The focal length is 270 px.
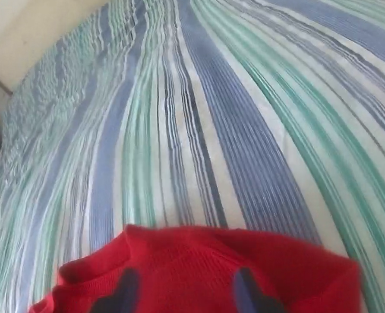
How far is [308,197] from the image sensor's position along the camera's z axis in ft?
0.621

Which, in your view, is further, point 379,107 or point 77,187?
point 77,187

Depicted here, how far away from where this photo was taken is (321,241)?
0.163m

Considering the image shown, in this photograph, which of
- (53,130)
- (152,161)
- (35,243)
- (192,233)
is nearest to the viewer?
(192,233)

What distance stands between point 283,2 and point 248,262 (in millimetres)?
482

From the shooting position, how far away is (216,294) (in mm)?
168

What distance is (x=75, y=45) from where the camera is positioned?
1.145 m

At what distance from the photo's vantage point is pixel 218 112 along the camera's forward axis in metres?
0.313

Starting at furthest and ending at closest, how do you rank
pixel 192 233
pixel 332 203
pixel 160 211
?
1. pixel 160 211
2. pixel 192 233
3. pixel 332 203

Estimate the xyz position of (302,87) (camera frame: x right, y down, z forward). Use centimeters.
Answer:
(11.6, -7.8, 26.0)

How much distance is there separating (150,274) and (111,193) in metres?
0.155

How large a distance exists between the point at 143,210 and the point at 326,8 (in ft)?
1.345

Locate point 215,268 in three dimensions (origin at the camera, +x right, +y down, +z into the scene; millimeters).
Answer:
(17, 81, 181)

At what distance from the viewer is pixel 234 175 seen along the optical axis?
240mm

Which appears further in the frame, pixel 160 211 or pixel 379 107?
pixel 160 211

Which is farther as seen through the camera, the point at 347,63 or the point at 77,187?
the point at 77,187

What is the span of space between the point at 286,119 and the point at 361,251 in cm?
14.5

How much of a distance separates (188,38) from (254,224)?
0.492 m

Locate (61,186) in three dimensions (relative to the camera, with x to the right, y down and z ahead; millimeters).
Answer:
(-246, 48, 456)

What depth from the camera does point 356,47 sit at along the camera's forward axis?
24.9cm

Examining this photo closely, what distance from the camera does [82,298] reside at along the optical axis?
235 millimetres

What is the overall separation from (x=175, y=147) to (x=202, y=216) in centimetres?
10.6

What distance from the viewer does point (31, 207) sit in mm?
499
